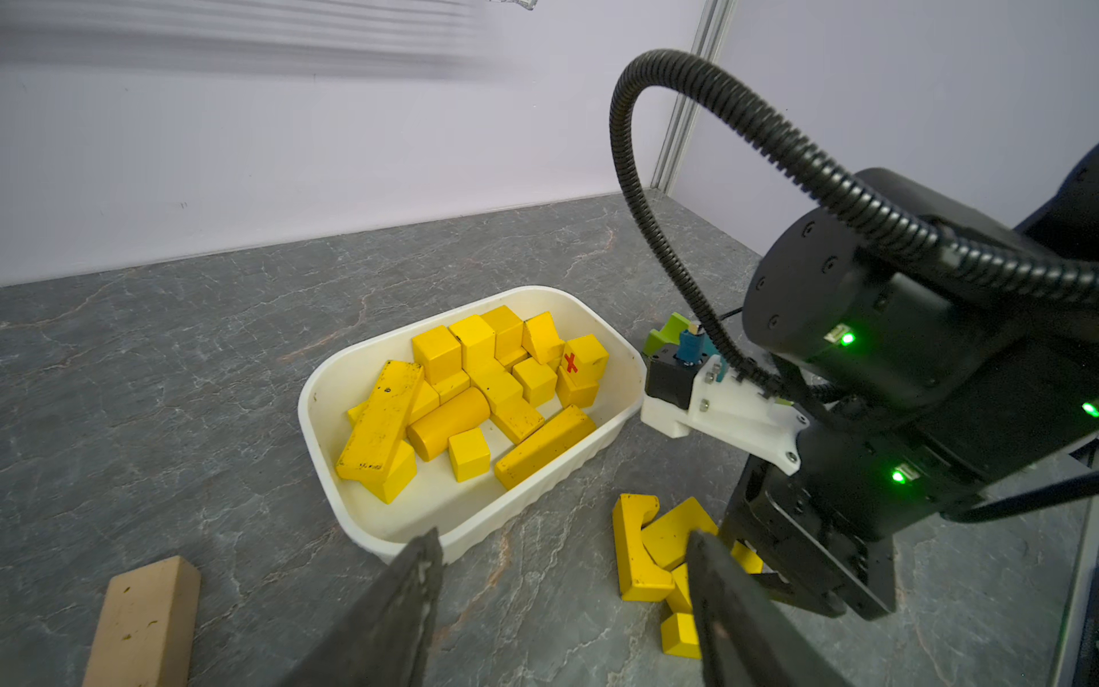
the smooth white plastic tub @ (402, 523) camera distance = 10.7 inches
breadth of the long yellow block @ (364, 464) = 1.3 inches
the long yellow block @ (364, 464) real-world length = 3.5 inches
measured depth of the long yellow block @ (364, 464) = 9.8 inches
